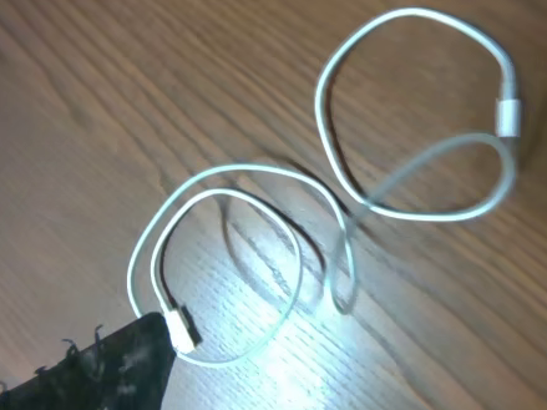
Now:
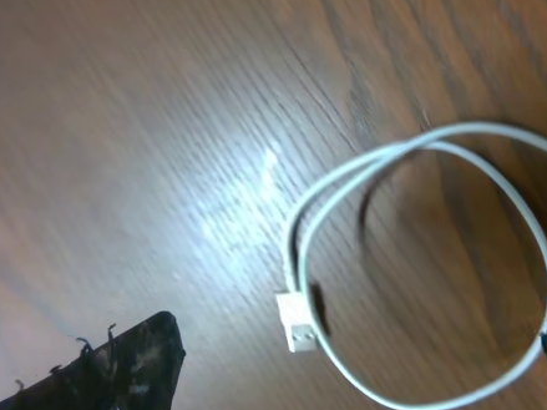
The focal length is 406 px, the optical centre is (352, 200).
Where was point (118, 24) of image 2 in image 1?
[37, 187]
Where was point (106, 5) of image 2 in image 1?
[28, 179]
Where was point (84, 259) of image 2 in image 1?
[49, 347]
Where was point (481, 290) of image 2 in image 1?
[268, 268]
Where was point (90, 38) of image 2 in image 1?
[24, 200]
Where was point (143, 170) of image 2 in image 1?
[69, 269]
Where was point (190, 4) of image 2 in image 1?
[70, 162]
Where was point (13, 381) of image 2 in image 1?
out of view
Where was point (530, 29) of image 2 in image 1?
[229, 112]
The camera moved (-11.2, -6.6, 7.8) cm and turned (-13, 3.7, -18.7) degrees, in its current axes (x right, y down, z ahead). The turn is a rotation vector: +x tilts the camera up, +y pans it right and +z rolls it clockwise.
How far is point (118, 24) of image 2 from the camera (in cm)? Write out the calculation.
In image 1: (37, 187)
Lens distortion: small
Without the rotation = (37, 187) rotated by (13, -3.7, 18.7) degrees = (10, -29)
Parallax in x = 10 - 118 = -108 px
Pixels from centre = 10 - 352 = -342 px
Depth = (focal length * move right - pixels from centre * move ahead) / parallax = (406 * (-11.2) - (-342) * 7.8) / (-108) = (-4547.2 - (-2667.6)) / (-108) = -1879.6 / (-108) = 17.4 cm
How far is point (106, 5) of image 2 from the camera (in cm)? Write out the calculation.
In image 1: (28, 179)
Lens distortion: small
Without the rotation = (28, 179) rotated by (13, -3.7, 18.7) degrees = (0, -42)
Parallax in x = 0 - 106 = -106 px
Pixels from centre = 0 - 352 = -352 px
Depth = (focal length * move right - pixels from centre * move ahead) / parallax = (406 * (-11.2) - (-352) * 7.8) / (-106) = (-4547.2 - (-2745.6)) / (-106) = -1801.6 / (-106) = 17.0 cm
